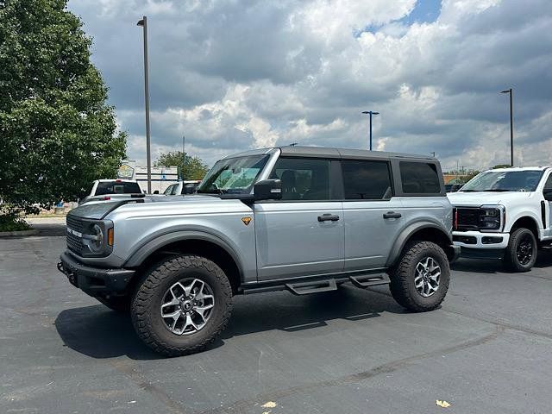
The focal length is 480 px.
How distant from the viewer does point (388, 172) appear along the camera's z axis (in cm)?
606

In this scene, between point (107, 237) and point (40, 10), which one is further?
point (40, 10)

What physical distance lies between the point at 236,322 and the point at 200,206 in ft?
5.68

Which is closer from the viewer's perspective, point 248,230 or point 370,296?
point 248,230

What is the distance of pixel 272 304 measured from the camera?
6543 millimetres

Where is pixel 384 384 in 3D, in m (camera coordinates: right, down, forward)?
(0.85, 1.39, 3.81)

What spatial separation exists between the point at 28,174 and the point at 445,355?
52.3 feet

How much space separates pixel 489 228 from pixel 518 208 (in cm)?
72

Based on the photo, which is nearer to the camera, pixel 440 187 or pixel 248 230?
pixel 248 230

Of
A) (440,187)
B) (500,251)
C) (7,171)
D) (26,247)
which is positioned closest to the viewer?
(440,187)

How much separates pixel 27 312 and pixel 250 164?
11.3 ft

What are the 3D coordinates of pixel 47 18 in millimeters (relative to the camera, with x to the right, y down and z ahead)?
(-7900, -6502, 16703)

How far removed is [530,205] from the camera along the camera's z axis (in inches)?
362

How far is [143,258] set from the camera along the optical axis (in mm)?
4227

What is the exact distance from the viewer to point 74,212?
4.96 metres

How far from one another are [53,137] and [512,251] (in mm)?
13874

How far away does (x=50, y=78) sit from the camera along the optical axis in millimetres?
16562

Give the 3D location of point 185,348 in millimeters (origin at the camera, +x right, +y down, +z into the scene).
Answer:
(-827, 1290, 4402)

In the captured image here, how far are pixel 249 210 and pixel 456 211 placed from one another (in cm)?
588

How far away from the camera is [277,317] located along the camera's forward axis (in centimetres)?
585

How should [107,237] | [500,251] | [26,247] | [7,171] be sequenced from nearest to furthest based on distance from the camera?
[107,237] → [500,251] → [26,247] → [7,171]

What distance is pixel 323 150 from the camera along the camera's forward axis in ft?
18.3

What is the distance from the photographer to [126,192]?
15812 mm
